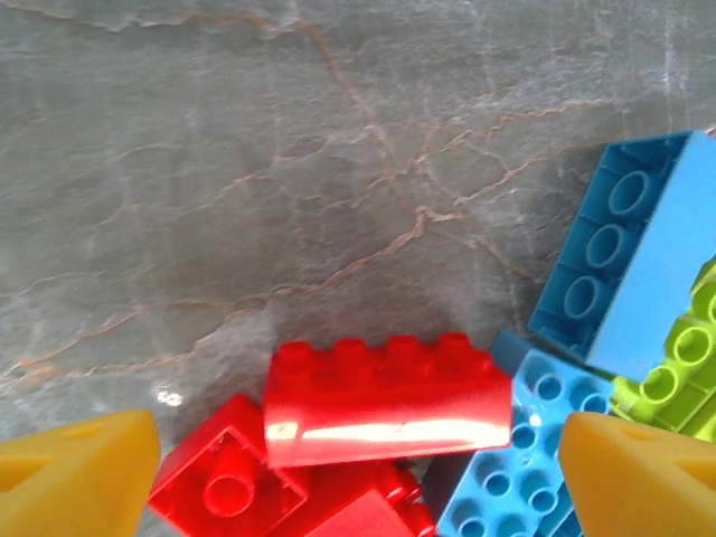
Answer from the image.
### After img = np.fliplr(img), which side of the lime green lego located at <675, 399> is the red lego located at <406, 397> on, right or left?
Right

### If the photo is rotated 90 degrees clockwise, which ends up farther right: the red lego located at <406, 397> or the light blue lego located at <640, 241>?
The light blue lego

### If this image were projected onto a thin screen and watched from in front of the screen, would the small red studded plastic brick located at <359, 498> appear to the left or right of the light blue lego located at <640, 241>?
Left

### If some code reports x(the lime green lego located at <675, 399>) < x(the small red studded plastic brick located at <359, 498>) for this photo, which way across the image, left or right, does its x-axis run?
Left

